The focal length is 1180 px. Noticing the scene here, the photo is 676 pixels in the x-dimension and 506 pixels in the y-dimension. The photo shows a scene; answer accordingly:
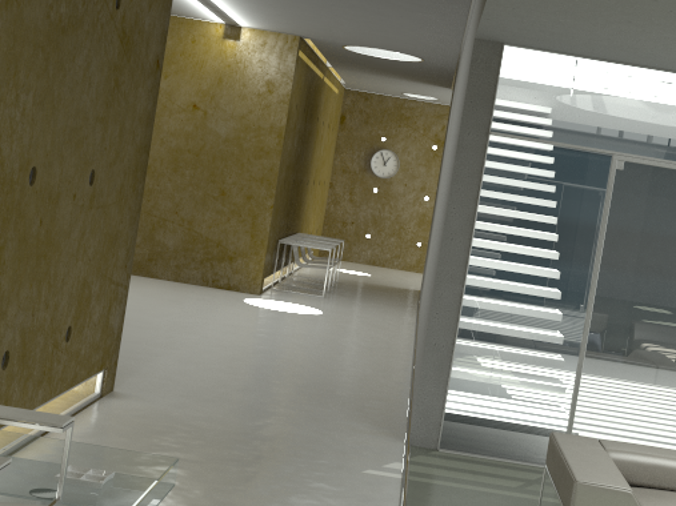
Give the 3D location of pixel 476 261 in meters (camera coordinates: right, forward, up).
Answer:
(0.91, 7.69, -0.06)

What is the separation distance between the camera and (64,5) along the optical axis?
19.2 ft

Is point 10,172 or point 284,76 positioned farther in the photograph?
point 284,76

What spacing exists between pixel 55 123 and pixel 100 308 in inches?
69.6

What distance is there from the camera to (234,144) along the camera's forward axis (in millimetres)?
14952

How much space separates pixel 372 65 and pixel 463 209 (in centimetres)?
985

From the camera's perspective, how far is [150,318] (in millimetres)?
11679

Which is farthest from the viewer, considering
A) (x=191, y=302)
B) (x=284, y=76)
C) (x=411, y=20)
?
(x=284, y=76)

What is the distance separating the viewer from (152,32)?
7604 mm

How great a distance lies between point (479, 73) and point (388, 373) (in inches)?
146

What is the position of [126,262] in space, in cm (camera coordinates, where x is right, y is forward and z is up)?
(-138, 792, -6)

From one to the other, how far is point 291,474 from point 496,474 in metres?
1.42

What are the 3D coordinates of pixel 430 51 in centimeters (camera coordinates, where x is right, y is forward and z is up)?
(110, 1409, 242)

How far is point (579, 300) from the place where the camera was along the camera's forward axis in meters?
7.66

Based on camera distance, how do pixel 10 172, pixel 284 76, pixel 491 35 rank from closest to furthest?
pixel 10 172 → pixel 491 35 → pixel 284 76

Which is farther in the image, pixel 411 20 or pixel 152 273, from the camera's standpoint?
pixel 152 273

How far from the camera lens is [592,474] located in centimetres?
510

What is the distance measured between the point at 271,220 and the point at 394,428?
23.1 ft

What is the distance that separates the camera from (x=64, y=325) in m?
6.77

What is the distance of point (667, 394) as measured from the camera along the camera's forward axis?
761cm

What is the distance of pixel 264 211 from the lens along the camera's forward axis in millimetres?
14971

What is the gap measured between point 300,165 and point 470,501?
437 inches

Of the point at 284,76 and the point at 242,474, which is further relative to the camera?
the point at 284,76
